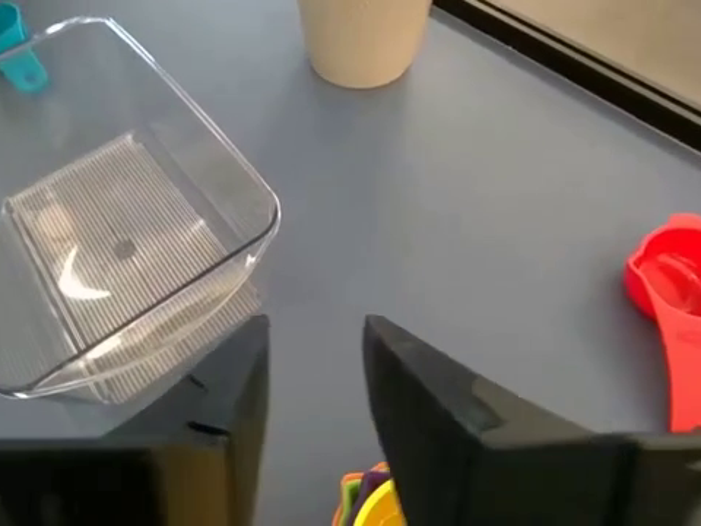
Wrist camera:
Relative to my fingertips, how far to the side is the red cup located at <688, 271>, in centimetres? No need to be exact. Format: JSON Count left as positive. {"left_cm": -24}
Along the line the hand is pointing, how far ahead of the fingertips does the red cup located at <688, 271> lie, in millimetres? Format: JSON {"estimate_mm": 179}
